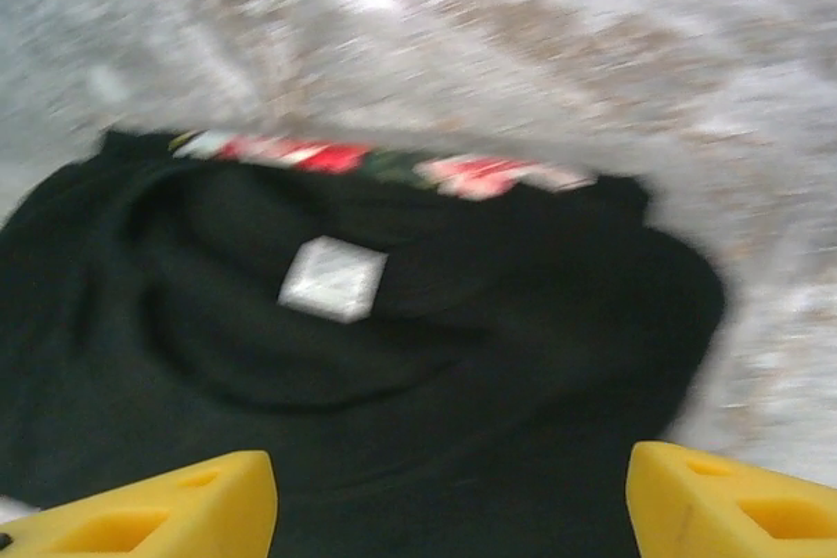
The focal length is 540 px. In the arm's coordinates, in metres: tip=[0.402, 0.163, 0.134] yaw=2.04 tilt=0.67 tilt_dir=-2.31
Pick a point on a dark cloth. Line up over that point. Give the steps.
Dark cloth: at (447, 434)
Going straight down, the gripper lands at: (521, 422)
Offset right in the image: about -0.023 m
Offset up in the image: about -0.003 m
Image right, in the arm's axes = (cos(yaw), sin(yaw)) = (cos(2.04), sin(2.04)) = (-0.452, 0.892)
Image up, in the arm's axes = (-sin(yaw), cos(yaw)) = (-0.892, -0.452)
Move = offset right * image right + offset up * image up = -0.023 * (-0.452, 0.892) + (-0.003) * (-0.892, -0.452) = (0.013, -0.019) m
New position = tip + move = (0.402, 0.163) + (0.013, -0.019) = (0.415, 0.144) m
Distance to move = sqrt(0.013^2 + (-0.019)^2) = 0.023 m
Lined up to begin with (within 0.02 m)? 0.023 >= 0.02, so no
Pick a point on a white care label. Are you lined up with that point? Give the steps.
White care label: at (334, 277)
Going straight down, the gripper lands at: (521, 422)
Offset right in the image: about -0.064 m
Offset up in the image: about 0.050 m
Image right, in the arm's axes = (cos(yaw), sin(yaw)) = (cos(2.04), sin(2.04)) = (-0.452, 0.892)
Image up, in the arm's axes = (-sin(yaw), cos(yaw)) = (-0.892, -0.452)
Move = offset right * image right + offset up * image up = -0.064 * (-0.452, 0.892) + 0.050 * (-0.892, -0.452) = (-0.016, -0.080) m
New position = tip + move = (0.402, 0.163) + (-0.016, -0.080) = (0.386, 0.083) m
Distance to move = sqrt((-0.016)^2 + (-0.080)^2) = 0.082 m
Lined up (within 0.02 m)? 0.082 >= 0.02, so no
